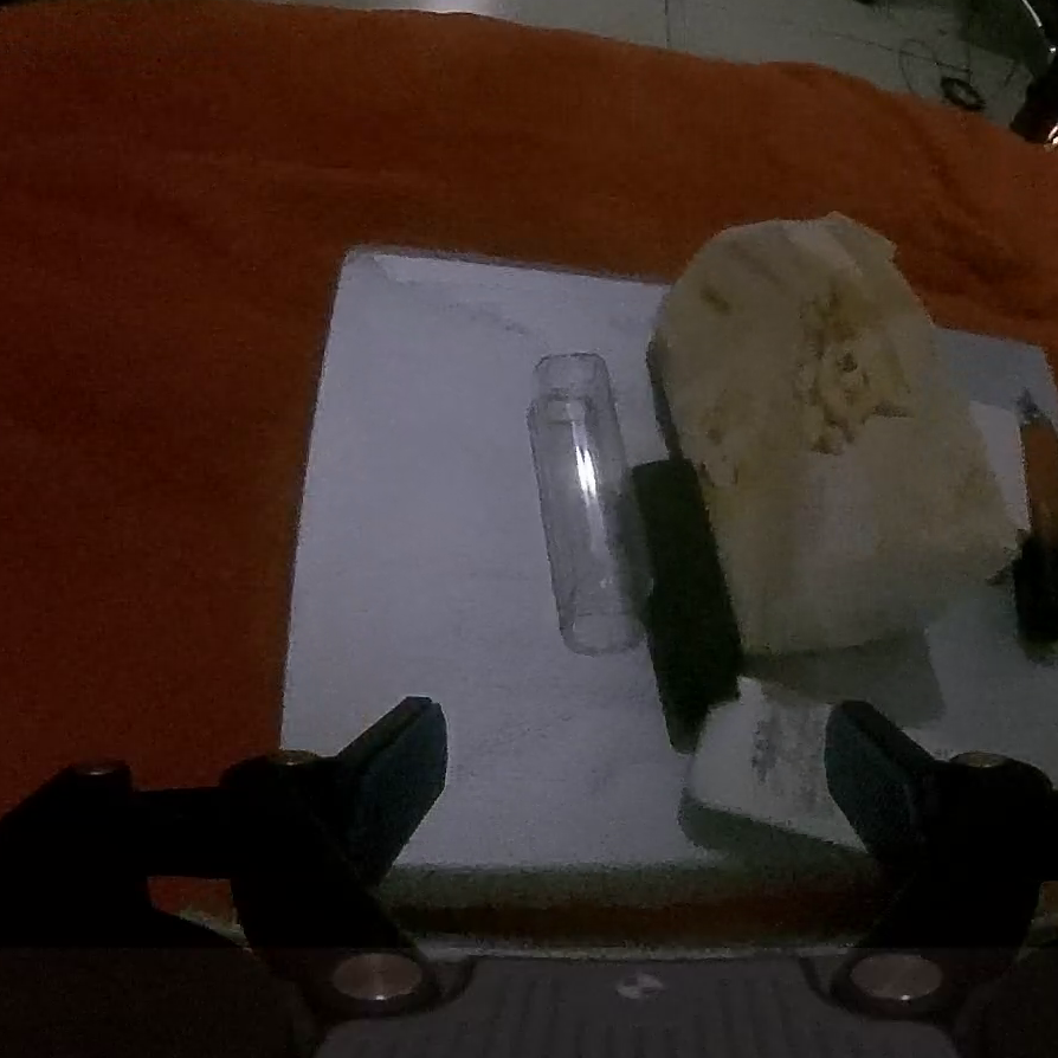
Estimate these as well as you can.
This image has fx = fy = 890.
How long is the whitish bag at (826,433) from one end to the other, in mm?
153 mm
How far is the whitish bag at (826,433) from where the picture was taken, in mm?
277 mm
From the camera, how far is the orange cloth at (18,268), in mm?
348 mm
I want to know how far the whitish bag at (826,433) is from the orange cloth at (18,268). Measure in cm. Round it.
38 cm
